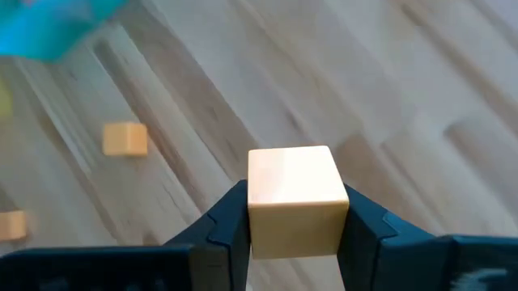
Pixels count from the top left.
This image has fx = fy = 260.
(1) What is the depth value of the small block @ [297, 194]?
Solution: 8.3cm.
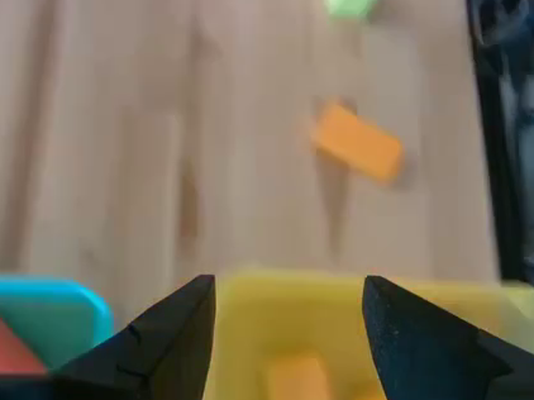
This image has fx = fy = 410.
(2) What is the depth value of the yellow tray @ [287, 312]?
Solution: 26.4cm.
